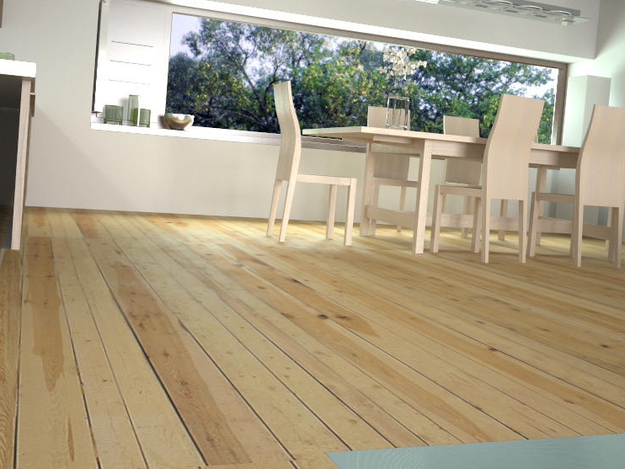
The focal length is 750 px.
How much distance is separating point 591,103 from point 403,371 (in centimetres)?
585

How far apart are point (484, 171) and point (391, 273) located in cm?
116

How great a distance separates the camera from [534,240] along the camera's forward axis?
5.11 meters

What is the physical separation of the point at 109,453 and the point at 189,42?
18.5 feet

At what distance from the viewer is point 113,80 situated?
624 cm

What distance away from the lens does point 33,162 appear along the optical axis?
577 centimetres

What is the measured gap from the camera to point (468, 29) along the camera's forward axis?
6.98m

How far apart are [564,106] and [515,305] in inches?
213

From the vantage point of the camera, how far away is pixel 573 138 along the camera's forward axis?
23.5 ft

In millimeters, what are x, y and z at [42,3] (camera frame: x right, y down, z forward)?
(-2085, -1781, 5646)

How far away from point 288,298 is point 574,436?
4.68 ft

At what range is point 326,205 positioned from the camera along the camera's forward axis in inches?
263

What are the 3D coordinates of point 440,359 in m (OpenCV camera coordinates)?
(0.36, 0.35, 2.11)

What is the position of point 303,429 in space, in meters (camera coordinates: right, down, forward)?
(-0.02, 0.38, 1.49)

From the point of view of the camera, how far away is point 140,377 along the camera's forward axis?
5.66ft

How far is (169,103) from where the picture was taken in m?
6.50

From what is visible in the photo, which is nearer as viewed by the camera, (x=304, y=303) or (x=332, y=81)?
(x=304, y=303)

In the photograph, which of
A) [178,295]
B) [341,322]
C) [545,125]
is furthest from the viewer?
[545,125]

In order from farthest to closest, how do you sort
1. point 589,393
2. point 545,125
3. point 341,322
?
1. point 545,125
2. point 341,322
3. point 589,393

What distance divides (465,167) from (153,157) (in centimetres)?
267

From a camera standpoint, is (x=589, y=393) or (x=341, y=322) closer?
(x=589, y=393)

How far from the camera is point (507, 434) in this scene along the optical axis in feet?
5.11

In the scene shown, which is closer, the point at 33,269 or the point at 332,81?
the point at 33,269
